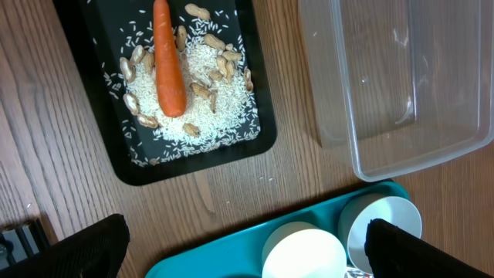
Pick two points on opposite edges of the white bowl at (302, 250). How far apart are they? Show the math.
True size ≈ 11.1 cm
Edge pixels: (263, 249), (343, 249)
Apparent size = 343 - 263 = 80 px
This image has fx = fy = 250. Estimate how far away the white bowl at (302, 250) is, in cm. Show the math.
Depth = focal length * true size / apparent size = 250 * 11.1 / 80 = 34.7 cm
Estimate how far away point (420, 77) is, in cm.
36.2
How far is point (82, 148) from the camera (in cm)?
29.4
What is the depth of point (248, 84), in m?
0.313
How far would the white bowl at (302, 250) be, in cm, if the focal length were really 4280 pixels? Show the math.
Depth = focal length * true size / apparent size = 4280 * 11.1 / 80 = 593.9 cm
